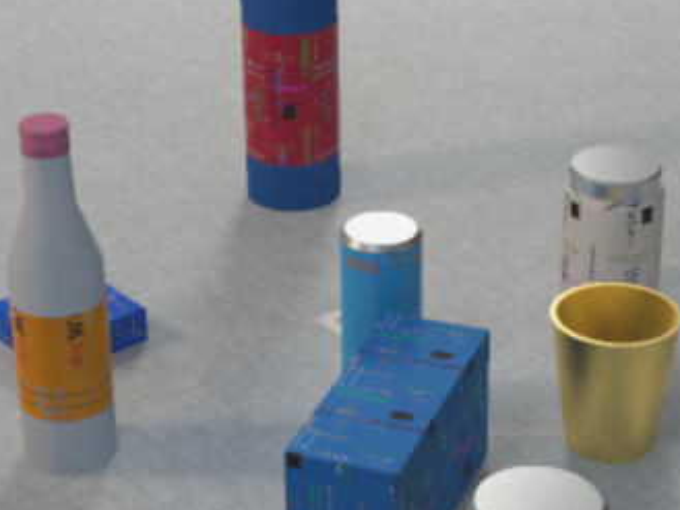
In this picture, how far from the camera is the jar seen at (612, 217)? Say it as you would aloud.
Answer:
one hundred forty-two centimetres
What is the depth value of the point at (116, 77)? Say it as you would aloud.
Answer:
one hundred eighty-seven centimetres
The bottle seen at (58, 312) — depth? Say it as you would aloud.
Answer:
one hundred twenty-four centimetres
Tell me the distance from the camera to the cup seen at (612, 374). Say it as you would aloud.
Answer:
one hundred twenty-five centimetres
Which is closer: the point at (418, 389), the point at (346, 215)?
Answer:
the point at (418, 389)
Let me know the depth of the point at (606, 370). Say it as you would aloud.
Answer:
one hundred twenty-five centimetres
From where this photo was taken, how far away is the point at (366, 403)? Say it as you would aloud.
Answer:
one hundred nineteen centimetres
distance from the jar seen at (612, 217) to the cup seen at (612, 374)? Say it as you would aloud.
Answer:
nineteen centimetres
